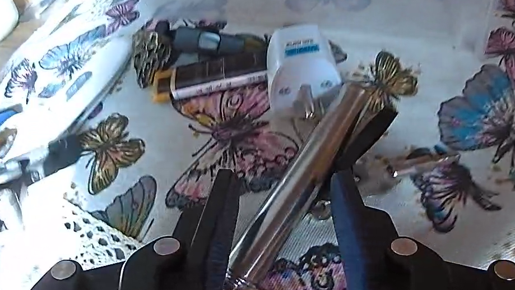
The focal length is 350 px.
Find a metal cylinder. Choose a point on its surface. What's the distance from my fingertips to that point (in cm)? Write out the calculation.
Where the fingertips would meet: pixel (285, 193), depth ~ 12.9 cm
Metal cylinder: pixel (255, 253), depth ~ 11.3 cm
Forward = object depth - fingertip depth = 11.3 - 12.9 = -1.6 cm
Right of the fingertips ~ -1.1 cm
Down from the fingertips ~ 1.8 cm
Distance = sqrt(forward**2 + right**2 + down**2) = sqrt((-1.6)**2 + (-1.1)**2 + 1.8**2) = 2.6 cm
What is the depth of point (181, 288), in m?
0.066
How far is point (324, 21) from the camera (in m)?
0.217
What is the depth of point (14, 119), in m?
0.195
